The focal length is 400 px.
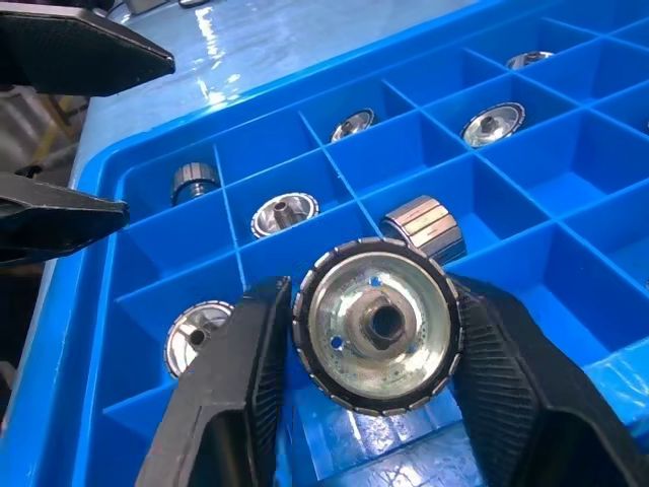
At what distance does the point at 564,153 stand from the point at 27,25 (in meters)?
0.223

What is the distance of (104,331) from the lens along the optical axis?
152 mm

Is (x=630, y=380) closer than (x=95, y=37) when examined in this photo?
Yes

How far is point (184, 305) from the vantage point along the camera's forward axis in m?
0.175

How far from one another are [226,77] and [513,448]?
1.508ft

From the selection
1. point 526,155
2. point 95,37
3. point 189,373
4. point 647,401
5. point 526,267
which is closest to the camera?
point 189,373

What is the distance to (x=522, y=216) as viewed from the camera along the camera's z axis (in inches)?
6.41

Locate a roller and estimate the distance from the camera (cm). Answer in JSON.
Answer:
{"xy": [373, 325], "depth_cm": 9.0}

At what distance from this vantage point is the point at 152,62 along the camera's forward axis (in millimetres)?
135

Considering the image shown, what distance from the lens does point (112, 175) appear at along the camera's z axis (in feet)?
0.744

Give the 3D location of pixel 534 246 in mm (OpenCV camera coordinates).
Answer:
(81, 1, 148)

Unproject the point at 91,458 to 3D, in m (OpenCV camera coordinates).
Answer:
(-0.070, 0.066, 0.120)

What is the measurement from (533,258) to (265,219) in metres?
0.121

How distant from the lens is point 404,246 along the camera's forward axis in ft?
0.302

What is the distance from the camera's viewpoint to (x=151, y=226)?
199 millimetres

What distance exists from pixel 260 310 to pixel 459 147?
0.483 feet

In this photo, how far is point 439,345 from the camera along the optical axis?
8.7cm

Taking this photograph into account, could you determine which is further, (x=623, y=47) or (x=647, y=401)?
(x=623, y=47)
